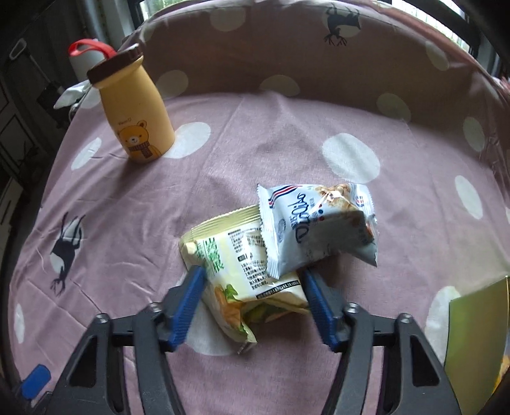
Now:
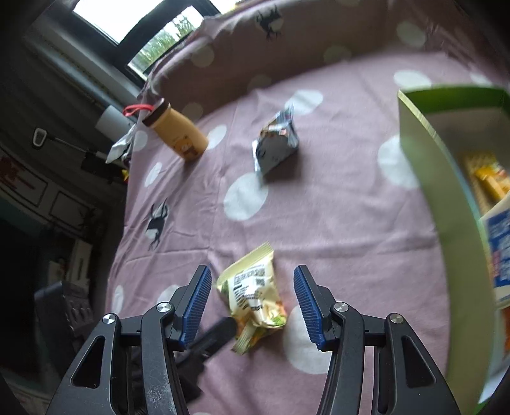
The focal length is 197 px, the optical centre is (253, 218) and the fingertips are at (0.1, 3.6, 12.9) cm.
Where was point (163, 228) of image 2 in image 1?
[71, 268]
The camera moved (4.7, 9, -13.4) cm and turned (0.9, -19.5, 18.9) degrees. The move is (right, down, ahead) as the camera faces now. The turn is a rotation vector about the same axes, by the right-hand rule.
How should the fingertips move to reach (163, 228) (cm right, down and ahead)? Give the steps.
Match in image 1: (71, 268)
Lens distortion: too large to triangulate
Depth ≈ 32.0 cm
Right of the camera ≈ -15.6 cm
Down from the camera ≈ 1.8 cm
Offset = (right, down, depth) - fingertips = (-15.6, 1.8, 32.0) - (0.1, 3.6, 12.9) = (-15.7, -1.8, 19.1) cm
Between the fingers? no
